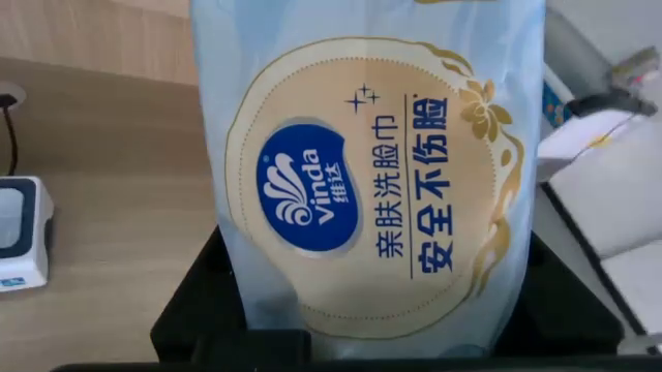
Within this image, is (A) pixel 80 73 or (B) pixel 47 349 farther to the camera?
(A) pixel 80 73

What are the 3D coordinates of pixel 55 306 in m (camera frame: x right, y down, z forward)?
(-0.305, 0.137, 0.378)

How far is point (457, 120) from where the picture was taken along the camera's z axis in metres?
0.059

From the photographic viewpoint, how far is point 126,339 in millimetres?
391

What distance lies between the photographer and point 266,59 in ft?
0.195

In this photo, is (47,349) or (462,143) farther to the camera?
(47,349)

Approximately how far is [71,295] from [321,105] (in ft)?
1.521

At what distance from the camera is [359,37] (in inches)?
2.24

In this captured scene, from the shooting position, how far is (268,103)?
0.061 meters

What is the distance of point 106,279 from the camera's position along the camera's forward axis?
411 mm

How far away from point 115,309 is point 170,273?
71 mm

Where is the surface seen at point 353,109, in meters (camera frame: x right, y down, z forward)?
(0.005, -0.013, 0.060)

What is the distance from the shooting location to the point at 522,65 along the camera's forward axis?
0.192 ft

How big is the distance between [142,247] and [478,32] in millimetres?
489

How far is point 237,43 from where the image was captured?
2.36 inches

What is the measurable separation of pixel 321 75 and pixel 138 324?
1.481 ft

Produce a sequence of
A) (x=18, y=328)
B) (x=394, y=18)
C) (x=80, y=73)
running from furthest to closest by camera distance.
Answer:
1. (x=80, y=73)
2. (x=18, y=328)
3. (x=394, y=18)

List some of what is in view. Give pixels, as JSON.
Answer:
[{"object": "pack", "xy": [383, 186]}]
